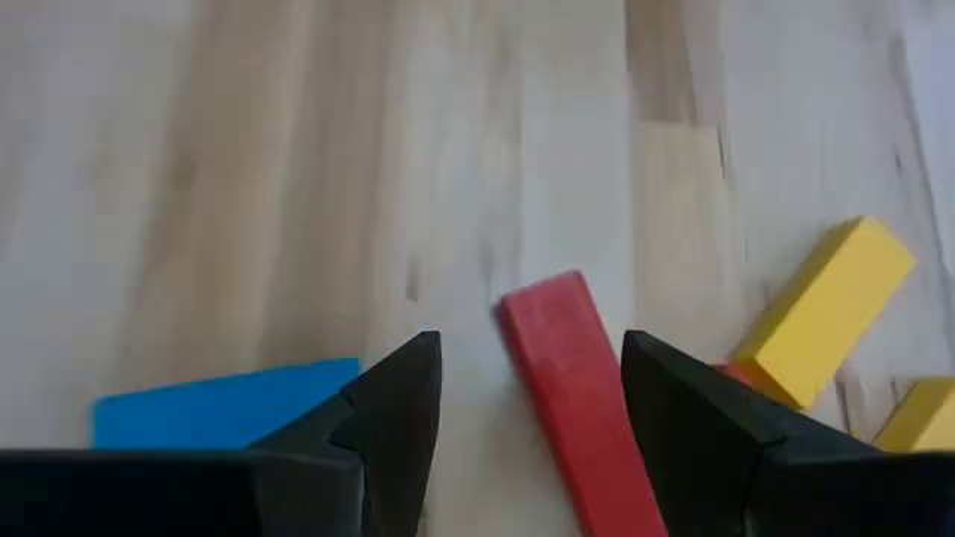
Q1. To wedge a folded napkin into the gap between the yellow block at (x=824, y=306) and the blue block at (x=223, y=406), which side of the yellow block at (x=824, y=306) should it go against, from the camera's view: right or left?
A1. Left.

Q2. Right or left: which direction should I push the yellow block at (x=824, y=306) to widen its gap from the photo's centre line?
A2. Right.

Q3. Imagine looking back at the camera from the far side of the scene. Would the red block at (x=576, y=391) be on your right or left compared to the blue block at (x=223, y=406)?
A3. Left.

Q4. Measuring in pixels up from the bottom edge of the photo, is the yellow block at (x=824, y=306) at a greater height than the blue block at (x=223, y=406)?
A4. Yes.

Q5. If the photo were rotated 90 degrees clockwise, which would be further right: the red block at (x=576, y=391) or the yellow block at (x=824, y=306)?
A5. The yellow block.

